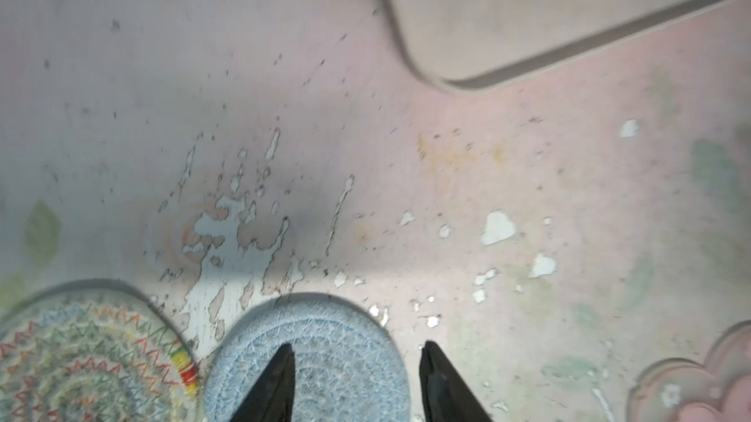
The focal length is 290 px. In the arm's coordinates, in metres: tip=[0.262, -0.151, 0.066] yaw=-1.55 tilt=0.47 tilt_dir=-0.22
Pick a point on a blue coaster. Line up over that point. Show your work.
Blue coaster: pixel (338, 335)
Going straight down, the gripper lands at: (340, 285)
Offset right in the picture ≈ -0.002 m
Offset up in the picture ≈ -0.025 m
Picture right, in the arm's axes = (cos(yaw), sin(yaw)) = (cos(-1.55), sin(-1.55)) = (0.021, -1.000)
Picture up, in the arm's axes = (-sin(yaw), cos(yaw)) = (1.000, 0.021)
Move = offset right · picture right + offset up · picture up = -0.002 · (0.021, -1.000) + (-0.025) · (1.000, 0.021) = (-0.025, 0.001) m
Target = tip + move = (0.262, -0.151) + (-0.025, 0.001) = (0.237, -0.150) m
Length of the move = √((-0.025)² + 0.001²) = 0.025 m
Lined up before moving (within 0.02 m)? 0.025 ≥ 0.02, so no
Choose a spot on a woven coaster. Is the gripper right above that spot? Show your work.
Woven coaster: pixel (76, 352)
Going straight down, the gripper lands at: (340, 285)
Offset right in the picture ≈ -0.130 m
Offset up in the picture ≈ -0.025 m
Picture right, in the arm's axes = (cos(yaw), sin(yaw)) = (cos(-1.55), sin(-1.55)) = (0.021, -1.000)
Picture up, in the arm's axes = (-sin(yaw), cos(yaw)) = (1.000, 0.021)
Move = offset right · picture right + offset up · picture up = -0.130 · (0.021, -1.000) + (-0.025) · (1.000, 0.021) = (-0.028, 0.129) m
Target = tip + move = (0.262, -0.151) + (-0.028, 0.129) = (0.234, -0.022) m
Length of the move = √((-0.028)² + 0.129²) = 0.132 m
Lined up (within 0.02 m)? 0.132 ≥ 0.02, so no
